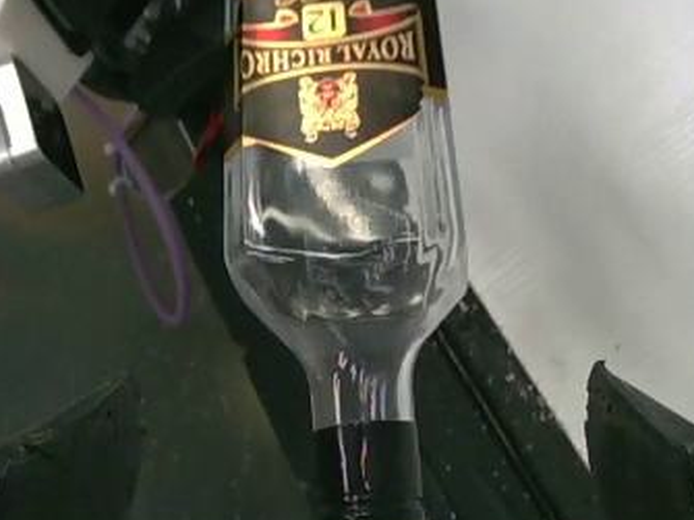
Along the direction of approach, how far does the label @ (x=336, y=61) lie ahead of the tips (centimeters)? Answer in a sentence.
The approach-axis offset between the TCP and the label @ (x=336, y=61) is 11.3 cm.

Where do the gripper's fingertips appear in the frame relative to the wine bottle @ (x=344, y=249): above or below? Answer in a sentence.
The gripper's fingertips appear below the wine bottle @ (x=344, y=249) in the frame.

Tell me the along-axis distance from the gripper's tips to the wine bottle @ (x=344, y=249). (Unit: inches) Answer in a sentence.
In the gripper's forward direction, the gap from the tips to the wine bottle @ (x=344, y=249) measures 2.6 in.

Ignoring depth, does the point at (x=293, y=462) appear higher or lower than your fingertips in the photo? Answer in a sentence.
In the photo, the point at (x=293, y=462) appears lower than the fingertips.

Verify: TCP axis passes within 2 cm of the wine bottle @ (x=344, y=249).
nope

